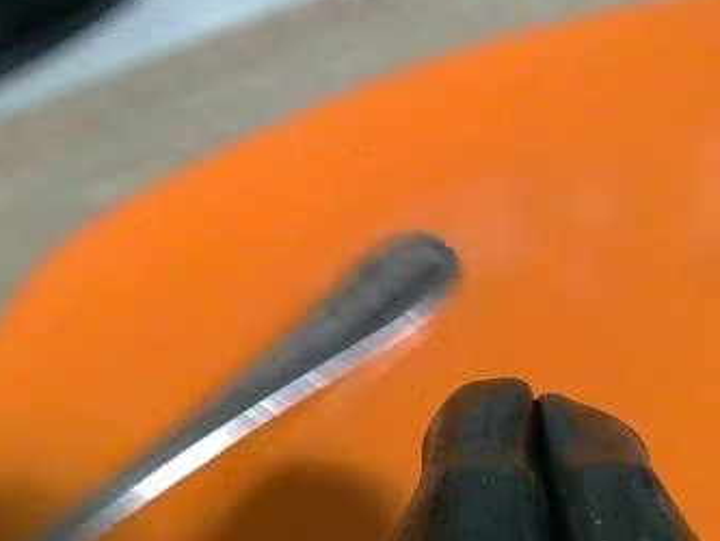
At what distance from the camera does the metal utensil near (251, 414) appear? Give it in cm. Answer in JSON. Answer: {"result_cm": 15.7}
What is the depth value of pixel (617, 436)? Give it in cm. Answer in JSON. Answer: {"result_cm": 8.3}
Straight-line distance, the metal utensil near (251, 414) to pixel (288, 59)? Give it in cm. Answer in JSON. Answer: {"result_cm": 12.8}
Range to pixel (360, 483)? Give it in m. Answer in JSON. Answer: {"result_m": 0.147}
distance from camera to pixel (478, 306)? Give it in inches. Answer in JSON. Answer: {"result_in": 6.3}
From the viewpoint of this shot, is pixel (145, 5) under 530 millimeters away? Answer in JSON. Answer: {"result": true}
